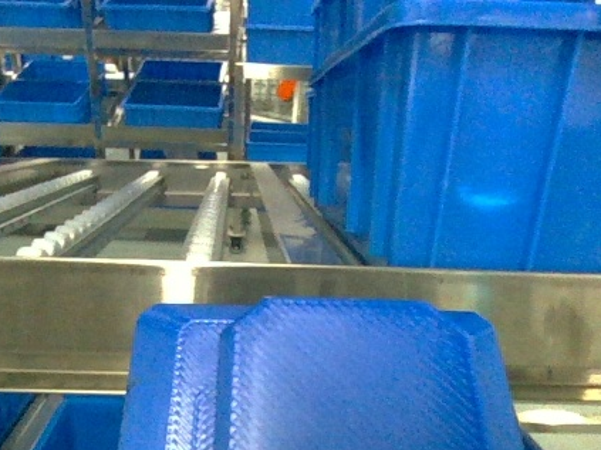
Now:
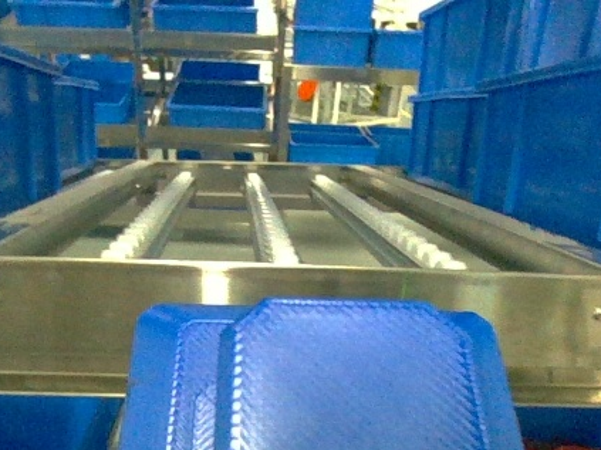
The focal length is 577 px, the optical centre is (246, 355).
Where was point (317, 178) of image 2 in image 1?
[217, 176]
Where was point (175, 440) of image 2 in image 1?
moved
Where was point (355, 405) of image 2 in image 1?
moved
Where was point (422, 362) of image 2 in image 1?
moved
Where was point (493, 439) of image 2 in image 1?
on the gripper
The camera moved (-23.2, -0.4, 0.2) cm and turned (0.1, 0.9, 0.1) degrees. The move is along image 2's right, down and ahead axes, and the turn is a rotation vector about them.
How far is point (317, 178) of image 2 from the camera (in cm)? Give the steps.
Same point in image 1: (217, 176)
Lens distortion: small
Without the rotation = (217, 176) rotated by (-0.1, -0.9, -0.1) degrees = (208, 177)
Disparity in x = 208 - 317 = -109 px
Pixels from centre = 208 - 246 = -38 px
Depth = (focal length × move right - pixels from centre × move ahead) / disparity = (577 × (-23.2) - (-38) × 0.2) / (-109) = (-13386.4 - (-7.6)) / (-109) = -13378.8 / (-109) = 122.7 cm
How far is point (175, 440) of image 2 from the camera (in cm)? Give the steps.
Same point in image 1: it moved, so can't triangulate
Depth by eye ≈ 6.4 cm
